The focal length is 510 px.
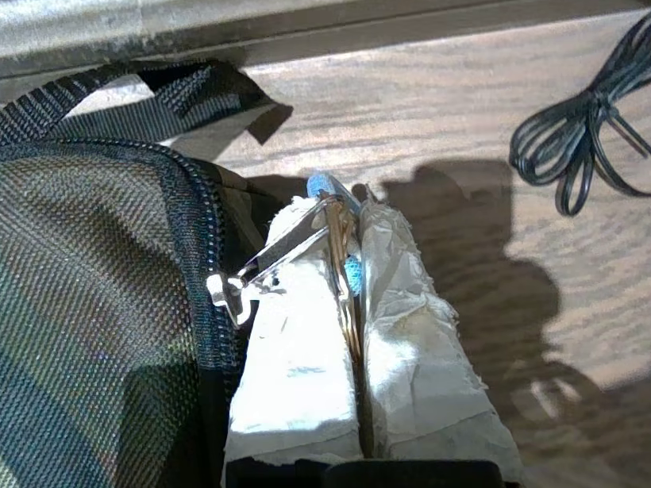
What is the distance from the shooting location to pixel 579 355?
27.8 cm

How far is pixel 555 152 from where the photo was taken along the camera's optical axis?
10.72 inches

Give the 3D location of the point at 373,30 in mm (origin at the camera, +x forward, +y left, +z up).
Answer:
(257, -23, 105)

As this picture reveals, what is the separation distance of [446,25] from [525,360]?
0.18 metres

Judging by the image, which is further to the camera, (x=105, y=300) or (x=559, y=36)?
(x=559, y=36)

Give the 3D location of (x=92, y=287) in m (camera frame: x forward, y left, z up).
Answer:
(0.103, 0.048, -0.009)

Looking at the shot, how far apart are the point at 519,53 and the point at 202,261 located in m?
0.23

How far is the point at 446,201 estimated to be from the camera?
28.0 cm

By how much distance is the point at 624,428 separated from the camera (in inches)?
10.90

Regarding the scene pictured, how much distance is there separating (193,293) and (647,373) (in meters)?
0.27

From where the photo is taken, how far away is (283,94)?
0.28 m

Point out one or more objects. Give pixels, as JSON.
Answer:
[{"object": "coiled black cable", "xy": [587, 143]}]

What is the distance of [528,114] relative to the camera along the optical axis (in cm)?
27.5

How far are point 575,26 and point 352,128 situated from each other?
0.402ft

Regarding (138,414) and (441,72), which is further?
(441,72)

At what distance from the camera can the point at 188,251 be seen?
103 millimetres

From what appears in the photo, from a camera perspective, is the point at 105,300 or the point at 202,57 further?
the point at 202,57

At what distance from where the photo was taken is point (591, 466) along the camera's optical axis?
10.92 inches
